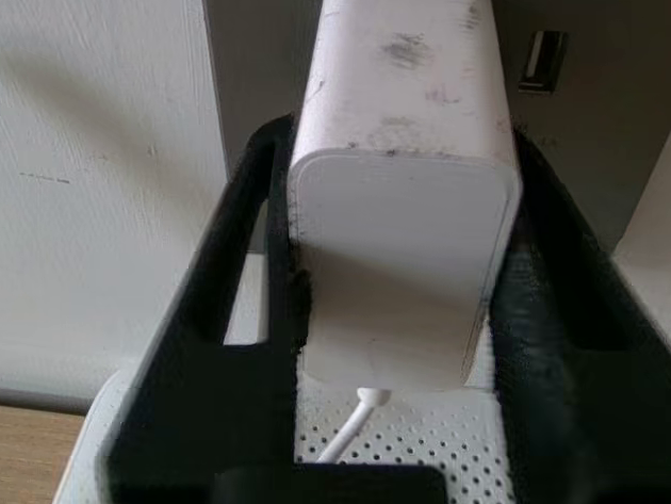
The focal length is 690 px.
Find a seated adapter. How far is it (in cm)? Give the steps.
Location: (403, 127)
Edges: (288, 175), (521, 188)
Span in pixels = √((521 - 288)² + (188 - 175)²) = 233 px
True span ≈ 3.1 cm
Depth = focal length × true span / span in pixels = 690 × 3.1 / 233 = 9.2 cm
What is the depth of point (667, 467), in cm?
6.6
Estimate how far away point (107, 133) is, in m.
0.178
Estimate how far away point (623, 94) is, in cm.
13.8
